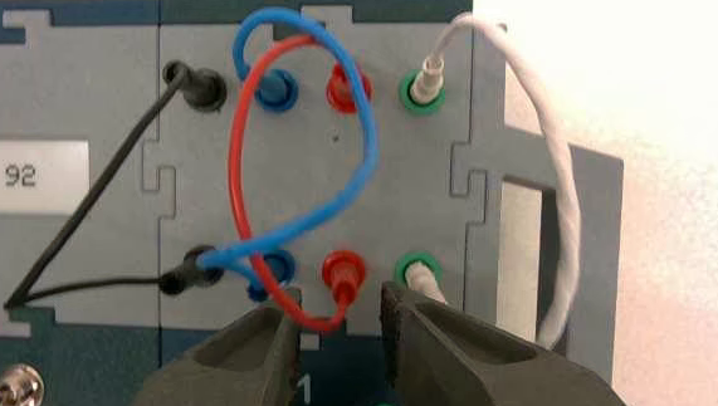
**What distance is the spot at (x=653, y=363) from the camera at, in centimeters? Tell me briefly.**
Measured from the camera, the spot at (x=653, y=363) is 25.8 centimeters away.

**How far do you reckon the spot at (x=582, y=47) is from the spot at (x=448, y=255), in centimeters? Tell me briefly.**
The straight-line distance between the spot at (x=582, y=47) and the spot at (x=448, y=255) is 13.6 centimeters.

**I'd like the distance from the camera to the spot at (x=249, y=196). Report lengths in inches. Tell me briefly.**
Looking through the camera, the spot at (x=249, y=196) is about 6.8 inches away.

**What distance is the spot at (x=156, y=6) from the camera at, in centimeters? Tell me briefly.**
The estimated depth of the spot at (x=156, y=6) from the camera is 16.8 centimeters.

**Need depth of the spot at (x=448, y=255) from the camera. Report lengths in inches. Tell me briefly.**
In camera coordinates, the spot at (x=448, y=255) has a depth of 6.9 inches.

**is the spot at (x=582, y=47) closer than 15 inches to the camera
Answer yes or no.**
yes

